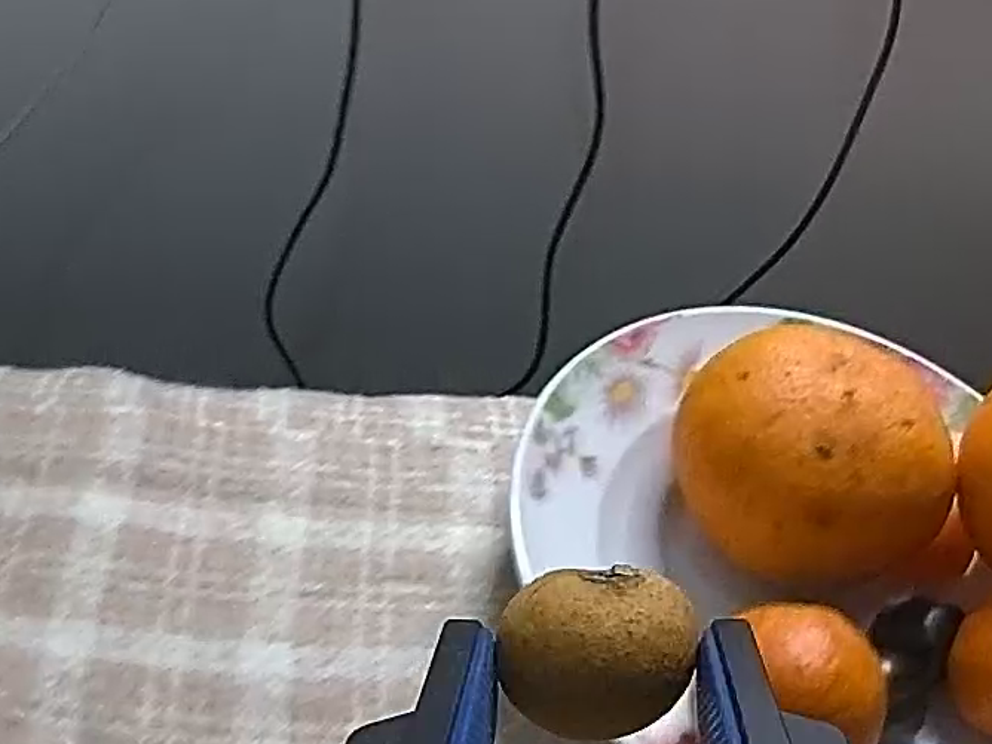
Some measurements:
(1) Someone faces the lens and wants the dark round fruit @ (x=914, y=630). Starting from the small brown fruit @ (x=597, y=651), which way should they reach, their right or left?
Solution: left
(2) If the robot visits the small brown fruit @ (x=597, y=651) first and then the dark round fruit @ (x=914, y=630), which way does it travel between them, left or right?
Solution: right
(3) Suppose we store range-from-camera for the small brown fruit @ (x=597, y=651) and the dark round fruit @ (x=914, y=630). Which gets the minimum of the two ranges, the dark round fruit @ (x=914, y=630) or the small brown fruit @ (x=597, y=651)?
Solution: the small brown fruit
(4) Does `assert z(the dark round fruit @ (x=914, y=630)) >= z(the small brown fruit @ (x=597, y=651))` pass, with z the distance along the camera's optical axis?
Solution: yes
